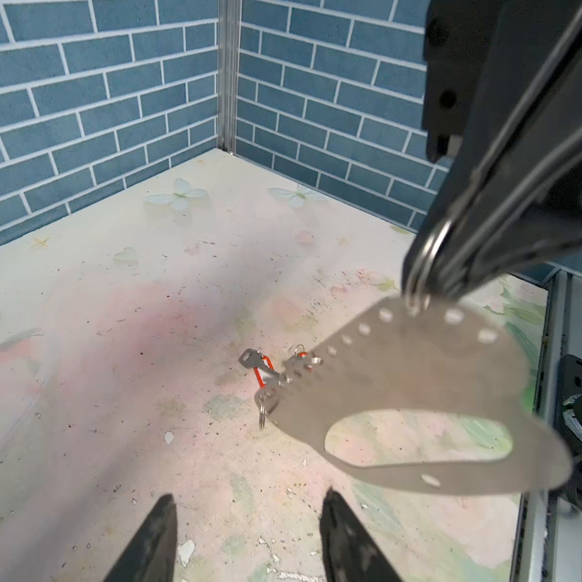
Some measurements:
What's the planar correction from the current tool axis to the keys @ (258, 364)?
right by 1.7 cm and down by 13.5 cm
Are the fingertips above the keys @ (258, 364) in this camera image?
no
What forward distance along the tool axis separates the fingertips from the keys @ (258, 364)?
26.5 cm
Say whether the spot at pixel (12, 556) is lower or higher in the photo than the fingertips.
lower
